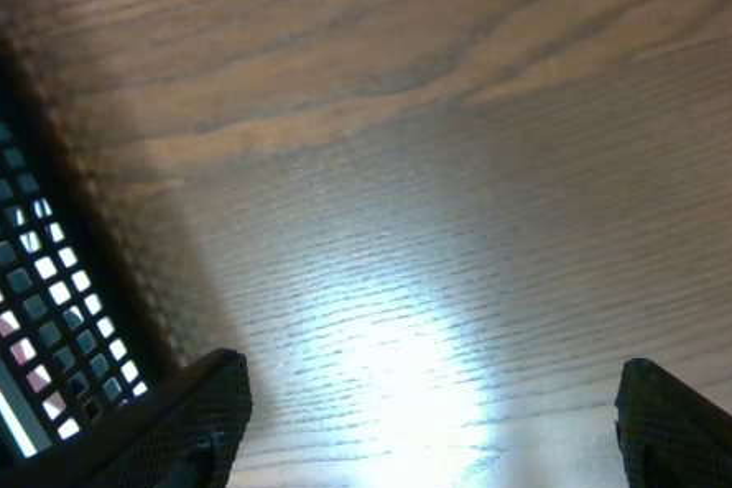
> do i go right to grab the black basket at pixel (4, 242)? Return JSON.
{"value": false}
> How far to go forward till I'm level with the black basket at pixel (4, 242), in centimetres? Round it. Return JSON.
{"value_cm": 11}
